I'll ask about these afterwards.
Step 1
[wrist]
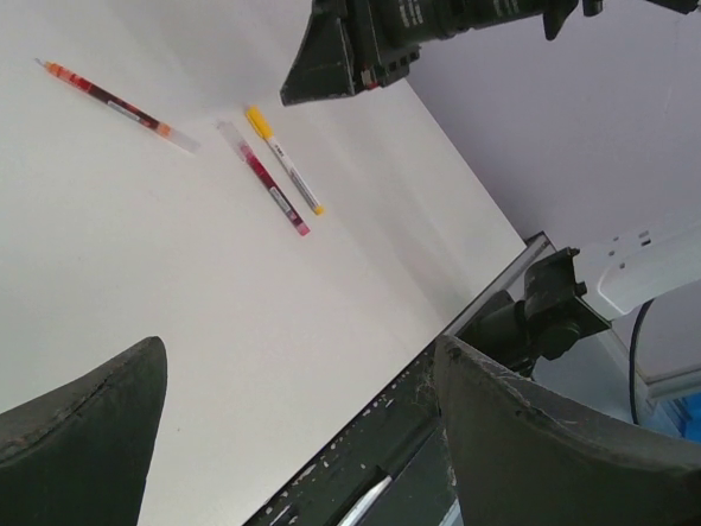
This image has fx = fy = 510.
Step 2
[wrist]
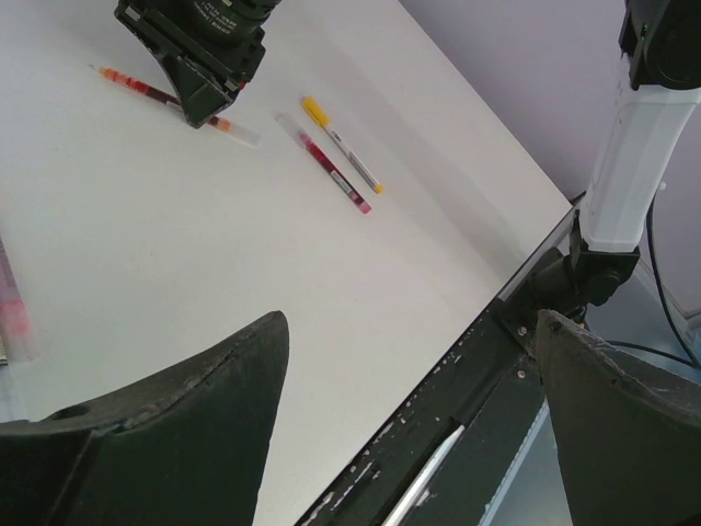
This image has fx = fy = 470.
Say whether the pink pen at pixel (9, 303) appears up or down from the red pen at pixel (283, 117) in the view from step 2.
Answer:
down
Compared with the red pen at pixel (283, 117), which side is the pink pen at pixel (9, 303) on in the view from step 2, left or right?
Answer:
left
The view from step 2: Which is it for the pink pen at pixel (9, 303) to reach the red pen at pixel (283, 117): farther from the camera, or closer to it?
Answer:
farther
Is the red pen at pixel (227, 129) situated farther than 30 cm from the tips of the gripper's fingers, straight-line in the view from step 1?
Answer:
yes
